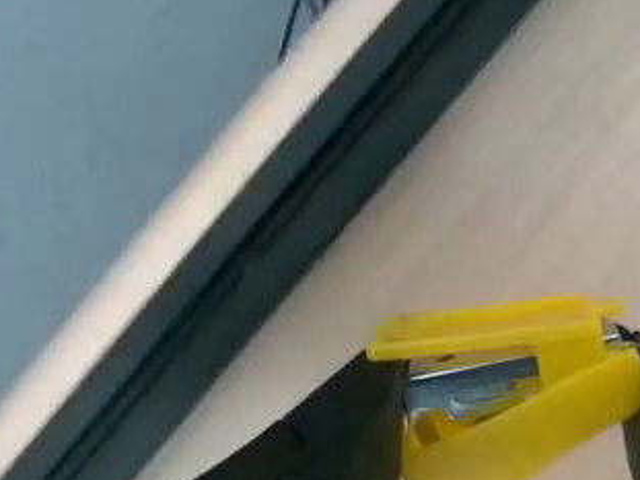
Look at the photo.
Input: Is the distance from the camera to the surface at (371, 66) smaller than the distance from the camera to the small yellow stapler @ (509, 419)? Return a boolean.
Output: false
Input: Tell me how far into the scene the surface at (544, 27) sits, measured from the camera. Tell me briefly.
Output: Relative to the camera, the surface at (544, 27) sits at a depth of 13 cm.
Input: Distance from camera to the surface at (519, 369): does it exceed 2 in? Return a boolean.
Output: true
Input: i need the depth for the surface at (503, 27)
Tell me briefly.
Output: The surface at (503, 27) appears at a camera distance of 13 cm.
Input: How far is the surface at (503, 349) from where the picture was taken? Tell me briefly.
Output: The camera is separated from the surface at (503, 349) by 9 cm.
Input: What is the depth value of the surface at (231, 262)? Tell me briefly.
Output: The camera sees the surface at (231, 262) at a depth of 13 cm.
